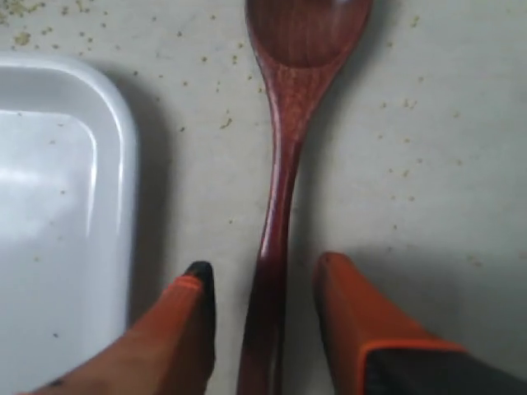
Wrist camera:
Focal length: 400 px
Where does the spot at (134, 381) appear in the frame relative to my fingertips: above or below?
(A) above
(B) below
B

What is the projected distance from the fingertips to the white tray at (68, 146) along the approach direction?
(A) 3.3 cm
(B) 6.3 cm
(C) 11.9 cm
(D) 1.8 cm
A

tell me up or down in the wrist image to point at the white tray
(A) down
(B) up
B

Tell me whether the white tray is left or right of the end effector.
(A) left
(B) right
A

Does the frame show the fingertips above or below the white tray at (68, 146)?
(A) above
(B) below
B

